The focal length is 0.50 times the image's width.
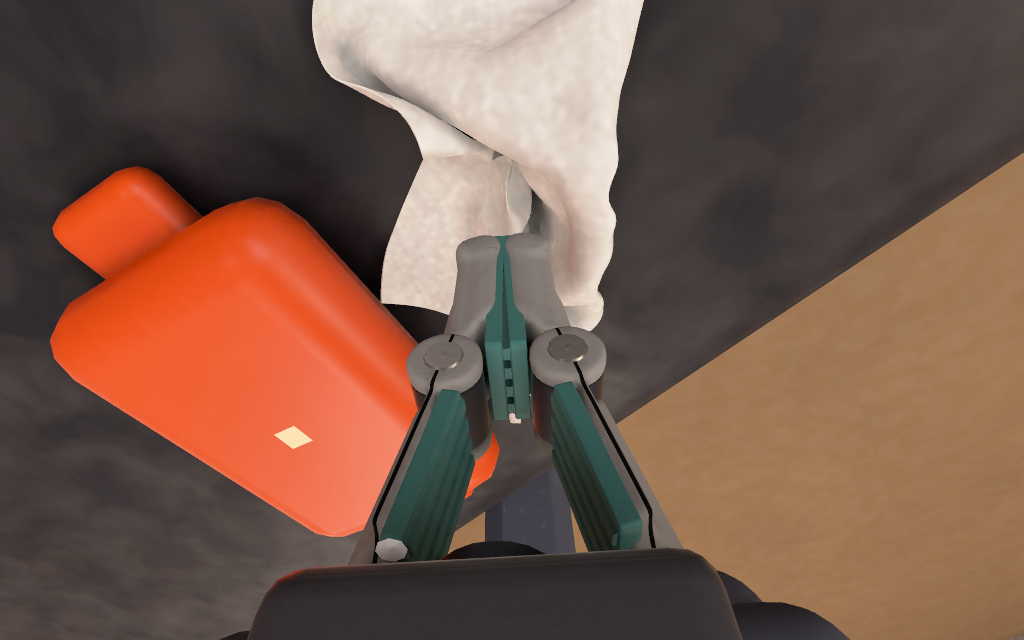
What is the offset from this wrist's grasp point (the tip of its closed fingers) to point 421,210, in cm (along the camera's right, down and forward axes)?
(-3.7, -4.1, 8.4)

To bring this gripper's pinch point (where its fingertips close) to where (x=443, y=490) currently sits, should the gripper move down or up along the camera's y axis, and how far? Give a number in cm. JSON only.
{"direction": "down", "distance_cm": 3.4}

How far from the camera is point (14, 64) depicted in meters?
0.182

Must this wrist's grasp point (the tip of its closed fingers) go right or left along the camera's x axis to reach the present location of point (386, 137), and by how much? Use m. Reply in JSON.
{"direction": "left", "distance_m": 0.047}

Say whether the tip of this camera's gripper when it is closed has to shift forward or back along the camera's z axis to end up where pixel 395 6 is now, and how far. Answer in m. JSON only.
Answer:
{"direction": "forward", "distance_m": 0.036}

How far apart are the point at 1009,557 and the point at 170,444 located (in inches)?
84.86

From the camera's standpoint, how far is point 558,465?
10.4 cm

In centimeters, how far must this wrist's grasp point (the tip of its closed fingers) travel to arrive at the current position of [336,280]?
10.1

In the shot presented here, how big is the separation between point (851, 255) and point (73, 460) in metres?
0.451

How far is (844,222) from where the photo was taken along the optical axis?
0.759 feet

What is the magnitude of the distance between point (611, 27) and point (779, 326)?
36.34 inches

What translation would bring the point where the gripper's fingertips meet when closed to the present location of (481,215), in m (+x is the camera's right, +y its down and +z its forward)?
(-0.011, -0.037, 0.072)

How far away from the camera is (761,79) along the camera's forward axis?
19.3 centimetres

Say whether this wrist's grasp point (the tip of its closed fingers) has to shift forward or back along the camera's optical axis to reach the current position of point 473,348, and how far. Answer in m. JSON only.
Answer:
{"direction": "back", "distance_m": 0.033}

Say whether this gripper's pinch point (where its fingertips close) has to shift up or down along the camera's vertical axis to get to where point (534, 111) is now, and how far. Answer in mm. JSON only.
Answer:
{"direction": "up", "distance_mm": 54}

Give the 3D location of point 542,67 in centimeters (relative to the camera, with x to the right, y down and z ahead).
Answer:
(0.9, -7.1, 14.7)

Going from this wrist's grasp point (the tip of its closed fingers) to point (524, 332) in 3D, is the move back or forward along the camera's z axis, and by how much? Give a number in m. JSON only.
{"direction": "back", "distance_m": 0.029}

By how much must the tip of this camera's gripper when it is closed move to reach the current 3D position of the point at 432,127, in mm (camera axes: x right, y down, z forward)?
(-23, -54, 24)

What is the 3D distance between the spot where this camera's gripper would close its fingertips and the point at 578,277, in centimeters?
5.1

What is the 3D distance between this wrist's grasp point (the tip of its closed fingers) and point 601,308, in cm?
11.7
